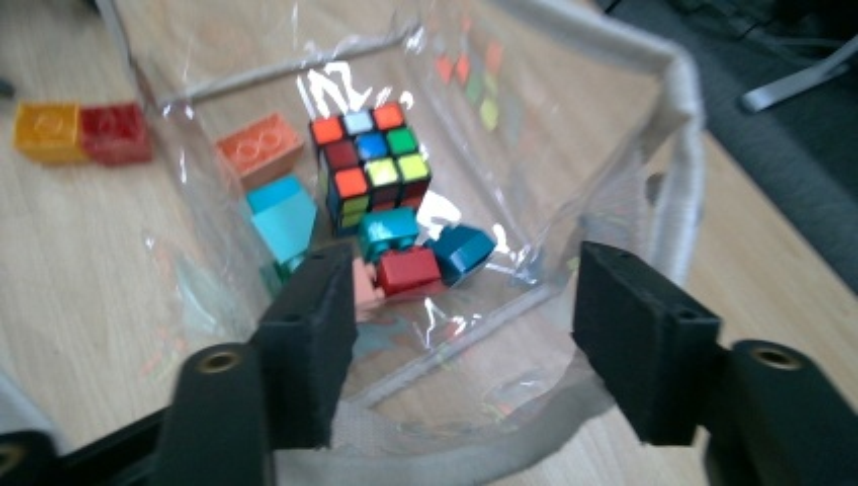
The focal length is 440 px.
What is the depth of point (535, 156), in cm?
34.5
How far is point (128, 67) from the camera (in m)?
0.256
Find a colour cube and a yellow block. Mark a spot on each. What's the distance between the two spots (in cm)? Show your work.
Colour cube: at (373, 167), depth ~ 24.7 cm
Yellow block: at (45, 120), depth ~ 26.1 cm
Offset across the image ~ 20.1 cm
Depth offset = 26.1 - 24.7 = 1.4 cm
Straight-line distance = sqrt(offset across the image**2 + depth offset**2) = sqrt(20.1**2 + 1.4**2) = 20.1 cm
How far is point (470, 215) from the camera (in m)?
0.313
